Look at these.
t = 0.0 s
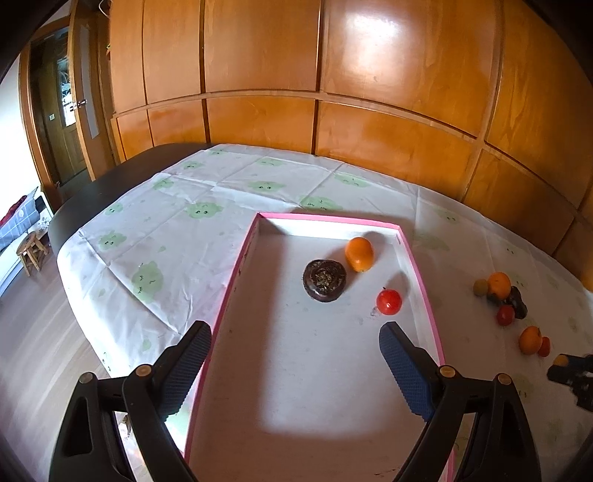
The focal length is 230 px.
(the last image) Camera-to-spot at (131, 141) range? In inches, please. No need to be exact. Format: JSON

{"value_in": 32}

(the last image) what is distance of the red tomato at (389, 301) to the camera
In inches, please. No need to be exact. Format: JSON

{"value_in": 8}

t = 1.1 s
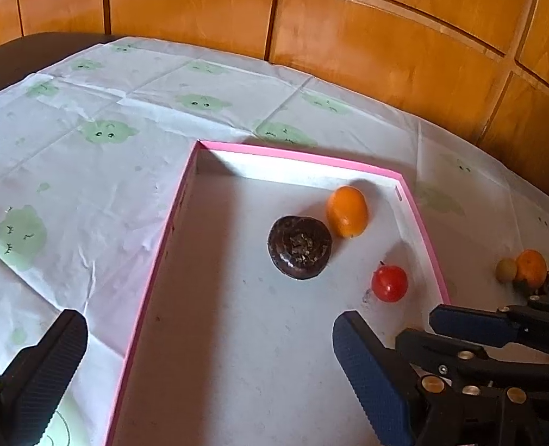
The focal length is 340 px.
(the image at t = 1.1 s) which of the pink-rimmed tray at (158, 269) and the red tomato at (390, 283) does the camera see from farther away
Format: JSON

{"value": "red tomato"}

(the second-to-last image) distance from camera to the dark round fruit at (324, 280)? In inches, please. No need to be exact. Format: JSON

{"value_in": 8}

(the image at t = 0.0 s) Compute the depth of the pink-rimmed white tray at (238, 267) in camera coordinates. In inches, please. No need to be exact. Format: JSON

{"value_in": 9}

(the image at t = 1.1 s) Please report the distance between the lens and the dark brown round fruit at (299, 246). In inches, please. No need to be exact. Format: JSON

{"value_in": 8}

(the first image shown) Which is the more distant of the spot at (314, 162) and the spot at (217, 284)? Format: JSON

{"value": "spot at (314, 162)"}

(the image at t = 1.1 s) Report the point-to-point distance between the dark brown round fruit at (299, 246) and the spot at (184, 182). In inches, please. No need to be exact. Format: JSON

{"value_in": 4}

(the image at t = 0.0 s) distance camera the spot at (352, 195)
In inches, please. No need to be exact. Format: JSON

{"value_in": 15}

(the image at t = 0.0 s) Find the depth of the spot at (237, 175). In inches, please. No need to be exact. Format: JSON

{"value_in": 17}

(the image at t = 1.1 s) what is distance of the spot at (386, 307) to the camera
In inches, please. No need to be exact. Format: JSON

{"value_in": 9}

